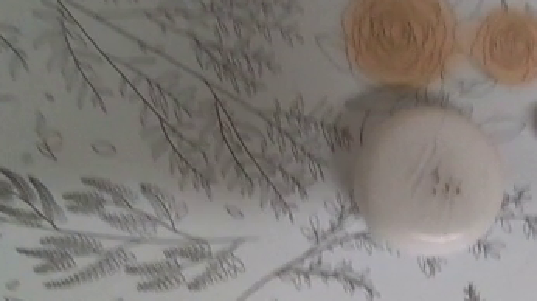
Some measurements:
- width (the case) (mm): 49
